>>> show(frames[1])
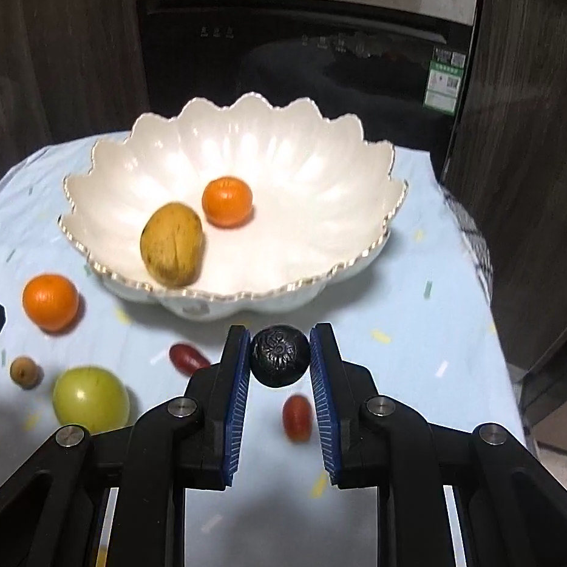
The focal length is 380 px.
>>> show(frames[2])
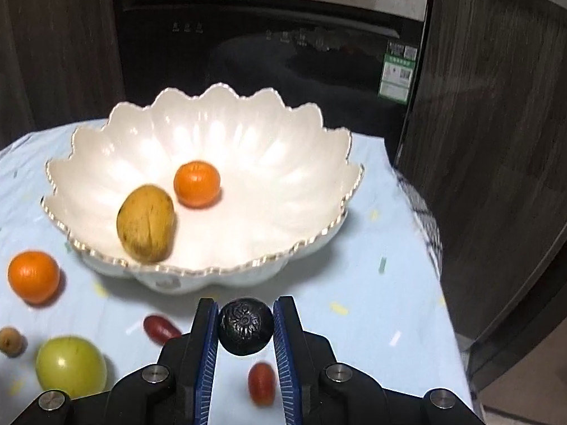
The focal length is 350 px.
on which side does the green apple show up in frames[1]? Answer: Left.
